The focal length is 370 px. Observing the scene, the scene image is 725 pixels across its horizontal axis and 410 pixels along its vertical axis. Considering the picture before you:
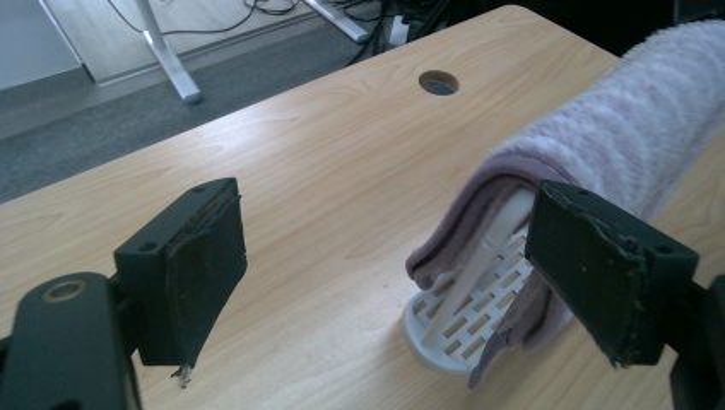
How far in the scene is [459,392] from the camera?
247 mm

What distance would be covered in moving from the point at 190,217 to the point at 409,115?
0.35 meters

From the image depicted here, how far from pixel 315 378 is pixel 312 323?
0.04 metres

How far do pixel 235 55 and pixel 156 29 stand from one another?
0.29m

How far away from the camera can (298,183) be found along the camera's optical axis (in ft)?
1.12

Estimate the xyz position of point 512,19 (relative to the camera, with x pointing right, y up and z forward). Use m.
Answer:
(0.221, 0.275, 0.546)

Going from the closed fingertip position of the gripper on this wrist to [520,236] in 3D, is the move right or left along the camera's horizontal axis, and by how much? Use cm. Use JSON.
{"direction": "right", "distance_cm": 12.7}

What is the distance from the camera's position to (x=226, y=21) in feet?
5.44

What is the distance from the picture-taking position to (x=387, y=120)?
1.317ft

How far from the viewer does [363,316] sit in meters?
0.27

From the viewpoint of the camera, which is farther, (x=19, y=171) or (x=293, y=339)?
(x=19, y=171)

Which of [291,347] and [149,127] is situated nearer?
[291,347]

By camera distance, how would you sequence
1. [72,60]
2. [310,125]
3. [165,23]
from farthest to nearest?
[165,23], [72,60], [310,125]

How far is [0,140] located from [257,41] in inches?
37.19

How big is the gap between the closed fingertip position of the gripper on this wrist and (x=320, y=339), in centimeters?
18.1

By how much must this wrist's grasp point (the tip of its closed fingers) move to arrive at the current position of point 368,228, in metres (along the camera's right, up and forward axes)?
(-0.005, -0.018, 0.207)

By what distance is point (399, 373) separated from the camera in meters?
0.25

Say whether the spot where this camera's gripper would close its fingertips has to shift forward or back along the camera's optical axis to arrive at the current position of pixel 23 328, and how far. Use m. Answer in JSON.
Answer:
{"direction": "back", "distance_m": 0.052}

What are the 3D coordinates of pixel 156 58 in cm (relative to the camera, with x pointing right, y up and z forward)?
(-80.9, 57.5, 144.5)

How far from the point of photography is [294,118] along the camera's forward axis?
1.294 feet

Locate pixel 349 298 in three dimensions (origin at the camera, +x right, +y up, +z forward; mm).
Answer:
(-10, -70, 281)

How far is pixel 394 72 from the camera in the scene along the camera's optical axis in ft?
1.49

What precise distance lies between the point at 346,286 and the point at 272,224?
84 mm

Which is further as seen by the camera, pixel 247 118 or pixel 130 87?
pixel 130 87

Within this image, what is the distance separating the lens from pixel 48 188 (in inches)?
12.76

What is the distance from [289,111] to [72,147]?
1.13 meters

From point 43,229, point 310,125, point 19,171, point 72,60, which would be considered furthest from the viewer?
point 72,60
